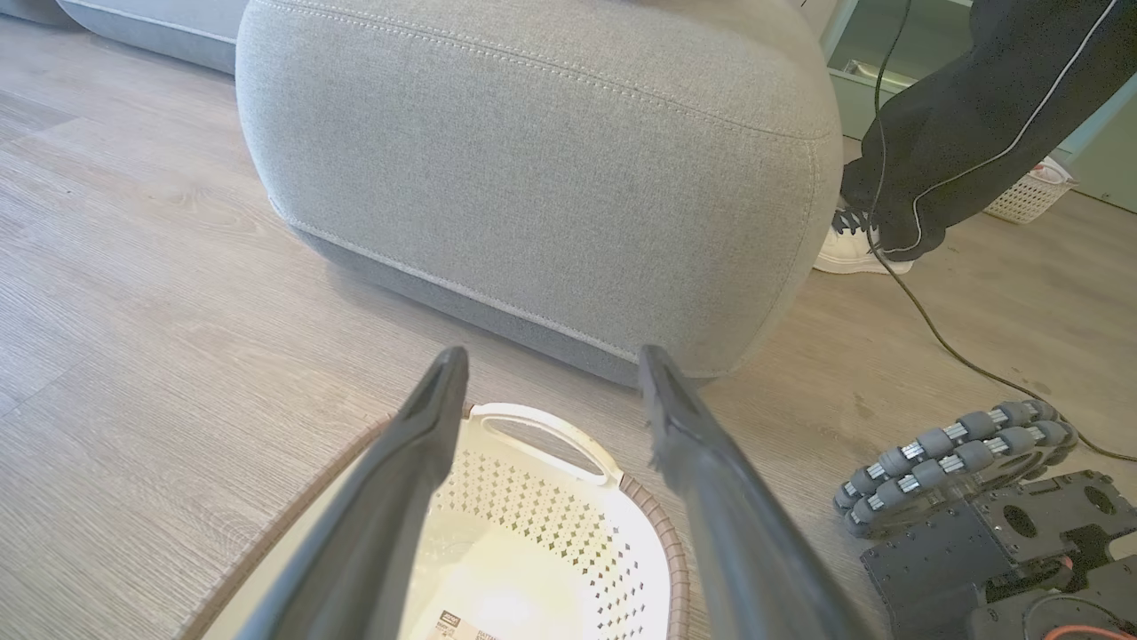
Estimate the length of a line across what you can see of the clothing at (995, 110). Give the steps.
Actual size ≈ 18.6 cm
Endpoints: (951, 62), (1040, 159)
Apparent size = sqrt((1040 - 951)^2 + (159 - 62)^2) = 132 px
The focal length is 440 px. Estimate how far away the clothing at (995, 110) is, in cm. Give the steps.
Distance from the camera = focal length * actual size / apparent size = 440 * 18.6 / 132 = 62.0 cm
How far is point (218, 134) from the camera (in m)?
0.81
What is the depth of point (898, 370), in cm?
65.0
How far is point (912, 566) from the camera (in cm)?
34.5
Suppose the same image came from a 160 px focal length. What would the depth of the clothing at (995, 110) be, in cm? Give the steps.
Distance from the camera = focal length * actual size / apparent size = 160 * 18.6 / 132 = 22.5 cm
